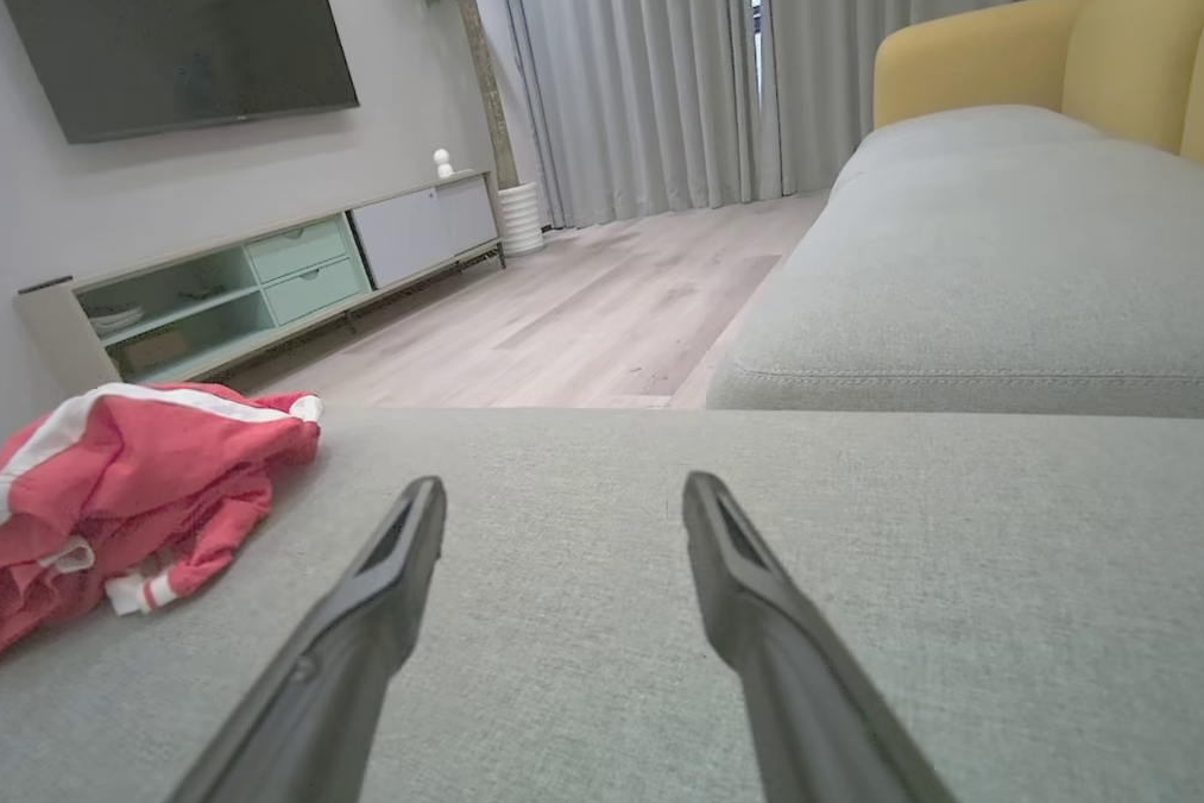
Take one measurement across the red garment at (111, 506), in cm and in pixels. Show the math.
Actual span: about 12.0 cm
Endpoints: (71, 399), (150, 608)
Span in the image = sqrt((150 - 71)^2 + (608 - 399)^2) = 223 px
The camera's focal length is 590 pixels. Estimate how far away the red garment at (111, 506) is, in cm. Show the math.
Distance from the camera = focal length * actual span / span in the image = 590 * 12.0 / 223 = 31.7 cm
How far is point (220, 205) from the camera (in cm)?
212.7
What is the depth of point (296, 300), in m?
2.100
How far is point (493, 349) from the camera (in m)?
1.865
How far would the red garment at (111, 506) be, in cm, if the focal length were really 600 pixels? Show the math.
Distance from the camera = focal length * actual span / span in the image = 600 * 12.0 / 223 = 32.3 cm
